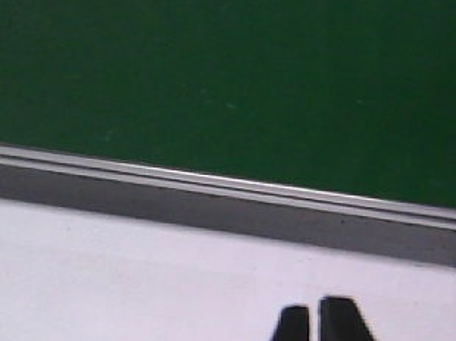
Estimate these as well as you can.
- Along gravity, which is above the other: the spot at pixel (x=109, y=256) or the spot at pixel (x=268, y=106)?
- the spot at pixel (x=268, y=106)
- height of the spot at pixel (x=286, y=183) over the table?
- approximately 65 mm
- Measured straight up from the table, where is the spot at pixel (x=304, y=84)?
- approximately 67 mm
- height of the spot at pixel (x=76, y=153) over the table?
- approximately 65 mm
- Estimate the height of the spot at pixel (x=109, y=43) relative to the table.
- approximately 67 mm
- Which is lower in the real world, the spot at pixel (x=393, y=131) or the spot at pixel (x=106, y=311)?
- the spot at pixel (x=106, y=311)
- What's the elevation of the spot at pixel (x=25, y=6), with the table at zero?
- approximately 67 mm
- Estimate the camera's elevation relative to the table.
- approximately 361 mm
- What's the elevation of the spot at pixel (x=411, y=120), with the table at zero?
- approximately 66 mm
